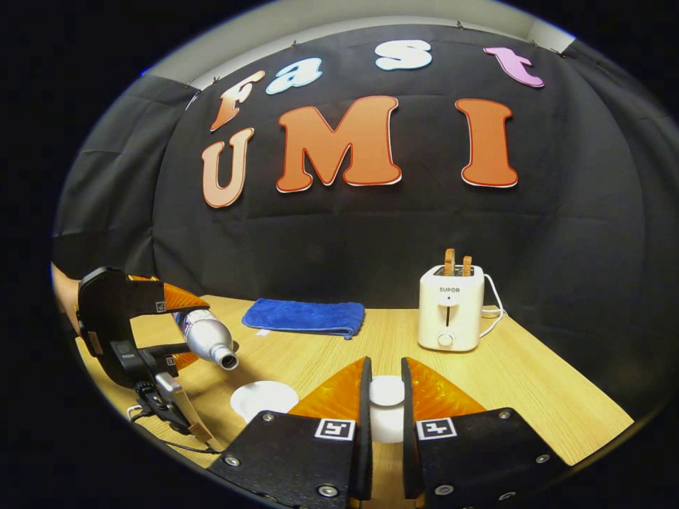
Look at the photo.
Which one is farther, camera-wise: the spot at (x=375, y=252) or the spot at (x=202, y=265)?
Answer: spot at (x=202, y=265)
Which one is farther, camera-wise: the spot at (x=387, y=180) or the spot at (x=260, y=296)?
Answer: spot at (x=260, y=296)
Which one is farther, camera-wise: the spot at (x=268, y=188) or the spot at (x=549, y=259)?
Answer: spot at (x=268, y=188)
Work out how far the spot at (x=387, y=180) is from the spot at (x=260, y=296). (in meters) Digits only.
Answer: 0.611
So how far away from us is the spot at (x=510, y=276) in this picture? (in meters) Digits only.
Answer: 0.488
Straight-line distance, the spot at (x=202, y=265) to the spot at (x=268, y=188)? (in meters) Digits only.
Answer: 0.491
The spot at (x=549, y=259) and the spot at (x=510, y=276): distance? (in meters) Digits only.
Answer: 0.138
